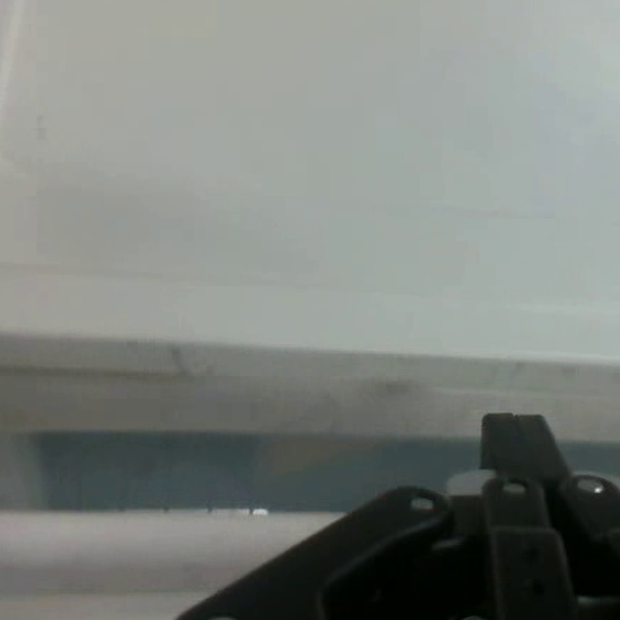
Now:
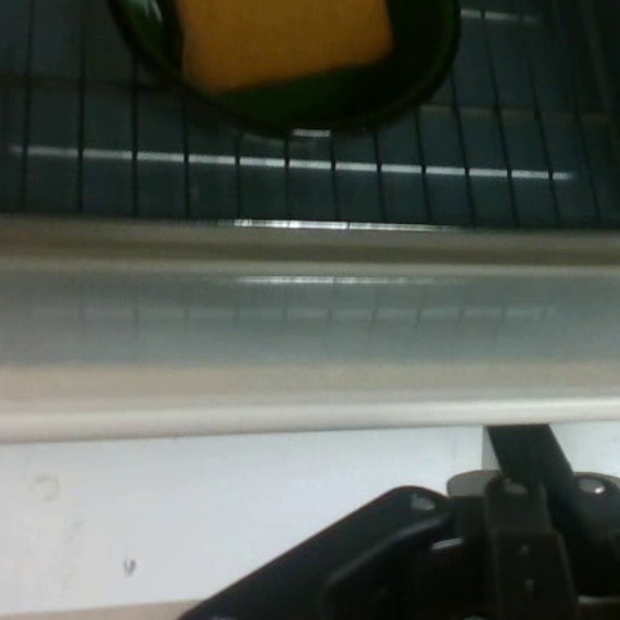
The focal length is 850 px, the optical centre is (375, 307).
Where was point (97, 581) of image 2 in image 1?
out of view
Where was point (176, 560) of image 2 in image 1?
out of view
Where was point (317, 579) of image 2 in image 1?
on the gripper
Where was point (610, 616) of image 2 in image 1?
on the gripper
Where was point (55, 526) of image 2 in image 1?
out of view
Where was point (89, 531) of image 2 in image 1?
out of view
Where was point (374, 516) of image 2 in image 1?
on the gripper
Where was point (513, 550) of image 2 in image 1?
on the gripper
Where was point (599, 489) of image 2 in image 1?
on the gripper
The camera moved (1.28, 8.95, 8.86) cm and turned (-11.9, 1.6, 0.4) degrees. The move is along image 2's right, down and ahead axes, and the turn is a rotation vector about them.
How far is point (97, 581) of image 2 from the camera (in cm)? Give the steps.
Same point in image 1: out of view, so can't triangulate
Depth by eye ≈ 35.9 cm
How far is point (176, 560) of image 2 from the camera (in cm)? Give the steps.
Same point in image 1: out of view, so can't triangulate
Depth by eye ≈ 36.9 cm
